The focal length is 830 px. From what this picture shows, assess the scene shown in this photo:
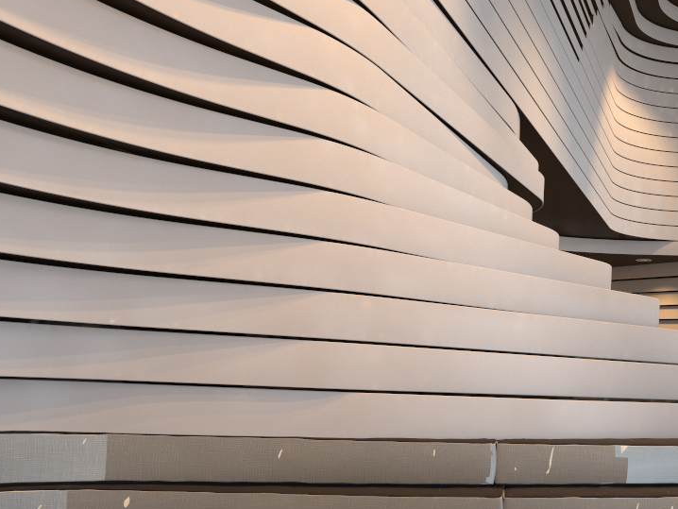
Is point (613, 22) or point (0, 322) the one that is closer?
point (0, 322)

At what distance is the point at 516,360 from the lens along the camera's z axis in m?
3.44

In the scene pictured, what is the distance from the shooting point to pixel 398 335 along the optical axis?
315 centimetres

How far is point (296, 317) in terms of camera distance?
295cm

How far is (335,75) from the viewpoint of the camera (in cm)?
307

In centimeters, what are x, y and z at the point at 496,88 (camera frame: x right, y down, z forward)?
(92, -96, 497)

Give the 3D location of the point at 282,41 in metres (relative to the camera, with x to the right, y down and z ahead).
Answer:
(-0.19, -0.71, 2.87)

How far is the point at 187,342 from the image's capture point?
283cm

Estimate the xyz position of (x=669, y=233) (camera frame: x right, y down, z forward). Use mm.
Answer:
(3995, -245, 10120)

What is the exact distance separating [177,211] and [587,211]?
6.71m

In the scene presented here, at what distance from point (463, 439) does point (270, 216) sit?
113cm

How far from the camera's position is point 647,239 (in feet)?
33.4

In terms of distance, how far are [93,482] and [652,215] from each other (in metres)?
8.80

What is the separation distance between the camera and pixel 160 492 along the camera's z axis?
271 centimetres

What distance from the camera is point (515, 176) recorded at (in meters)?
5.05

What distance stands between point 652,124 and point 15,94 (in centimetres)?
930

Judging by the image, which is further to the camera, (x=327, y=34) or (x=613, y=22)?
(x=613, y=22)

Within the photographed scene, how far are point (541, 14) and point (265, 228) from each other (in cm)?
391

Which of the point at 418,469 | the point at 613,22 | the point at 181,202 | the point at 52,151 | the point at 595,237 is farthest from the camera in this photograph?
the point at 595,237

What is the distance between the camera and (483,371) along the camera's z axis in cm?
334

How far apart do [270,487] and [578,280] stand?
7.04 ft

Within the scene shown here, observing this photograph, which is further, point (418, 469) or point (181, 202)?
point (418, 469)

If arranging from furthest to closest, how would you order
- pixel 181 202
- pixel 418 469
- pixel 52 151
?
pixel 418 469 → pixel 181 202 → pixel 52 151
